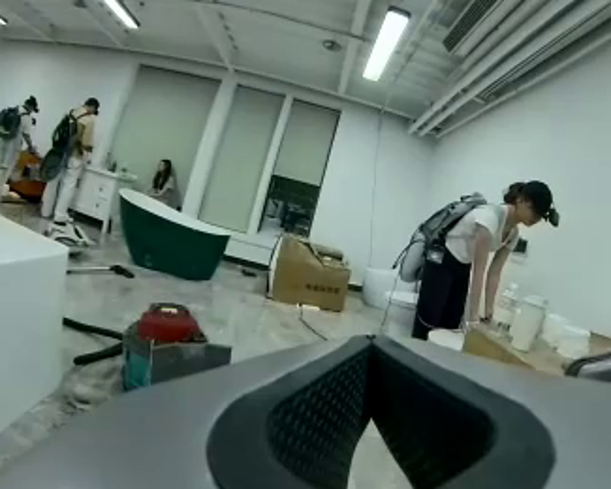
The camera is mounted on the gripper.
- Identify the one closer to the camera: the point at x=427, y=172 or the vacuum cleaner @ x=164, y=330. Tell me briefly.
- Closer: the vacuum cleaner @ x=164, y=330
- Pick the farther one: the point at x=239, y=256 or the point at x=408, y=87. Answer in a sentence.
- The point at x=239, y=256 is more distant.
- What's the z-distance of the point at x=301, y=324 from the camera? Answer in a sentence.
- That's 2.44 m.
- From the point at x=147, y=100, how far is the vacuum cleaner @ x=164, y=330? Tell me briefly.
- approx 4.44 m
